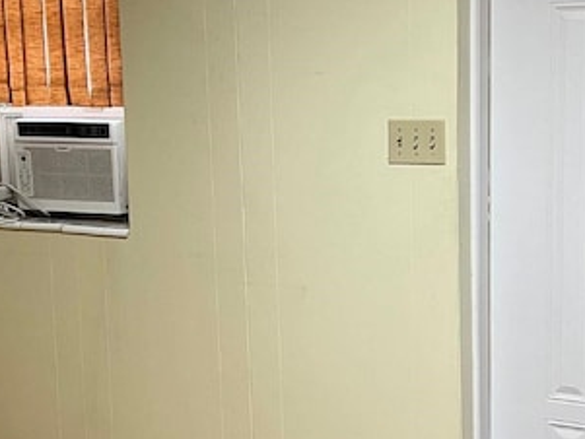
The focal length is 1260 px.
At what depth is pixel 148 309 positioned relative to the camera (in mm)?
3587

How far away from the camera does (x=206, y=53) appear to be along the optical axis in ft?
11.0

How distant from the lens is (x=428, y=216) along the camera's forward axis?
3.11 metres

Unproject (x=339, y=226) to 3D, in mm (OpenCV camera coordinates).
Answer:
(121, 18, 3248)

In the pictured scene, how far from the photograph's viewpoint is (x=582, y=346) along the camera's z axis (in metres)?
3.07

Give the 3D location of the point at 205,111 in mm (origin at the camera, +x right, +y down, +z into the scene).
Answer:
(-234, -290, 3394)

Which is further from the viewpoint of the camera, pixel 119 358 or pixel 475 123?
pixel 119 358

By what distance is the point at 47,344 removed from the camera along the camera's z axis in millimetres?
3790

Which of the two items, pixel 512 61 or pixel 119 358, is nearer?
pixel 512 61

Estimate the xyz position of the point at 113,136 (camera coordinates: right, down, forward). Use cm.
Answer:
(-52, -24, 366)

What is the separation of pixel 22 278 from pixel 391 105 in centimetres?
134

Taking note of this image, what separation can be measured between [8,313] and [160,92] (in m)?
0.90

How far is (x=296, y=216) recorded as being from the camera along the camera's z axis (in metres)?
3.31

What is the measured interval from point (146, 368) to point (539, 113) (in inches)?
53.3

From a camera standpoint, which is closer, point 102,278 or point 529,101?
point 529,101

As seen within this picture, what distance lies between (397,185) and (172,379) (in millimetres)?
922

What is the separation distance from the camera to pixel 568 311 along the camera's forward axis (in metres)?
3.08

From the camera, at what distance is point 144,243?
3.57 meters

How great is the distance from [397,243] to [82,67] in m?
1.14

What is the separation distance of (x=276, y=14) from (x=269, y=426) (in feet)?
3.66

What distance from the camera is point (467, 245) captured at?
3101 millimetres
